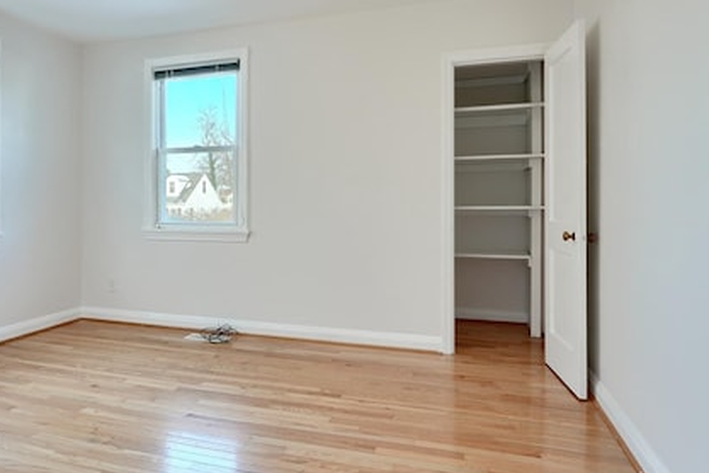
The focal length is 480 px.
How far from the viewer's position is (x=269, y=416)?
2.58 metres

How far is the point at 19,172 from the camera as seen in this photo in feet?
12.2

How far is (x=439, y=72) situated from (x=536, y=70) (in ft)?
3.65

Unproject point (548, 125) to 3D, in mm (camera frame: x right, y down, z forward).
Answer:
(1282, -765, 3412)

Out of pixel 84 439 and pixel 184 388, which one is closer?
pixel 84 439

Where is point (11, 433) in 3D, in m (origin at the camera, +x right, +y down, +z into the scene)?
(-1.67, 0.96, 2.22)

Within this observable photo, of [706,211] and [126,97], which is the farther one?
[126,97]

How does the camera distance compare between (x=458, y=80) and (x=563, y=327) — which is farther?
(x=458, y=80)

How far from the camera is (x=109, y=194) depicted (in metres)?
4.34

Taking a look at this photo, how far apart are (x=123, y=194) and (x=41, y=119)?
96 cm

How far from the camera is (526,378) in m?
3.32

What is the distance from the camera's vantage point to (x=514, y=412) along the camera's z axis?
2.78 m

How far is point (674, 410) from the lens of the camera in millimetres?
1977

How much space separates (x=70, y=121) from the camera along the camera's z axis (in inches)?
165

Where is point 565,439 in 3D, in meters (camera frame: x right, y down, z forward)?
(0.96, 0.94, 2.50)

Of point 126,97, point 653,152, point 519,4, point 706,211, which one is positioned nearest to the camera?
point 706,211

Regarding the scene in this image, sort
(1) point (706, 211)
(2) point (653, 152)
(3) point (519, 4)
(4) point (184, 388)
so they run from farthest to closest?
(3) point (519, 4) > (4) point (184, 388) > (2) point (653, 152) > (1) point (706, 211)

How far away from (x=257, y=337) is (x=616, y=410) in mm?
2521

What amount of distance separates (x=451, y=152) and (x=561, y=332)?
1.39m

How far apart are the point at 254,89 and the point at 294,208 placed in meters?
1.08

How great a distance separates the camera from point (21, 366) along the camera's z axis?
3.12 meters

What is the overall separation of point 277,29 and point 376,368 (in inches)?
109

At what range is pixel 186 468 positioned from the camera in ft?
6.67
